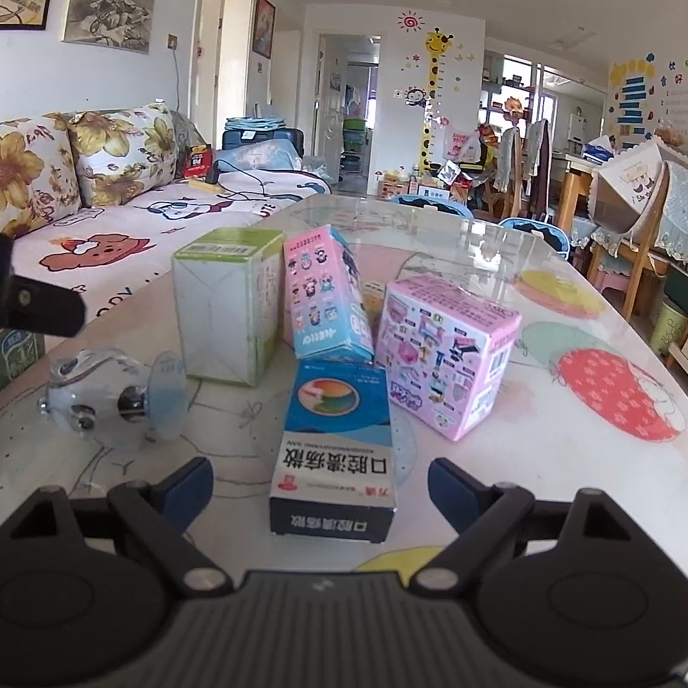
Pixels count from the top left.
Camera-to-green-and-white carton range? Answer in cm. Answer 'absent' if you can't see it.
I'd say 19.7 cm.
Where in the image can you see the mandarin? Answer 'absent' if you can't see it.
absent
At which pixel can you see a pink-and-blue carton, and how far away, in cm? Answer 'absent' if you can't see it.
x=324, y=294, 20.8 cm
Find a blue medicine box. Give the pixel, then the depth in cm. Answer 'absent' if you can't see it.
x=337, y=444, 15.8 cm
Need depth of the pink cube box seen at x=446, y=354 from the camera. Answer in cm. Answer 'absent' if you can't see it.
18.2 cm, roughly.
